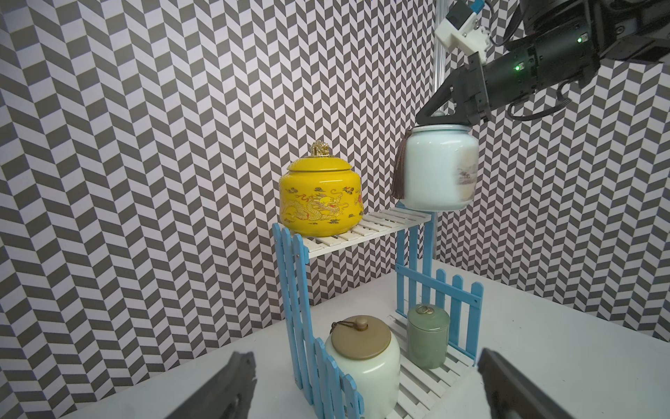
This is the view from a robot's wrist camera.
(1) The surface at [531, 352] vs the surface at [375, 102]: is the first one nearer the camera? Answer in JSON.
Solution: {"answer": true}
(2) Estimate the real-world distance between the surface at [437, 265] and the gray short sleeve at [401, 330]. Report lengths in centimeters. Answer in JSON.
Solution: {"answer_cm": null}
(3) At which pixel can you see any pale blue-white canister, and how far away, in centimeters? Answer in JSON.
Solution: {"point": [435, 174], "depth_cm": 33}
